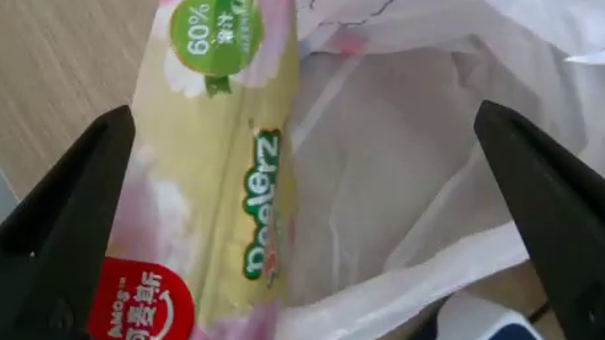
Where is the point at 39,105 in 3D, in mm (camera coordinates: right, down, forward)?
(-174, -42, 273)

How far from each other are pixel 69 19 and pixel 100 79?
4.8 cm

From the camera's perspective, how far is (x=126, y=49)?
28.5cm

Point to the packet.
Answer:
(224, 169)

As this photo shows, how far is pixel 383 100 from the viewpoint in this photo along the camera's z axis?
0.315 meters

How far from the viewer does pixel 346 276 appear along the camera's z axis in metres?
0.296

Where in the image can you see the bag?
[483,11]

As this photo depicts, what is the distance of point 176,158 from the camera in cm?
15.5

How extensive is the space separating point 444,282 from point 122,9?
261 mm

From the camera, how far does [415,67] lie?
31.7cm

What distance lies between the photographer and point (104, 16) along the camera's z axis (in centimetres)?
28.5

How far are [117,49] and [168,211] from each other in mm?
183

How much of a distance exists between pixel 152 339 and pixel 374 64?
0.241 m

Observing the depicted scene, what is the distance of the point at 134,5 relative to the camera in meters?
0.288

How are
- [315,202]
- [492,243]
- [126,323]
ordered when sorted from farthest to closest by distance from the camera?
[315,202], [492,243], [126,323]

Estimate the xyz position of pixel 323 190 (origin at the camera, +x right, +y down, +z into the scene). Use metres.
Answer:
(0.014, 0.014, 0.305)

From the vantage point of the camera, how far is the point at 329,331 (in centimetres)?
21.8

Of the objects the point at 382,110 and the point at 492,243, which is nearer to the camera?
the point at 492,243
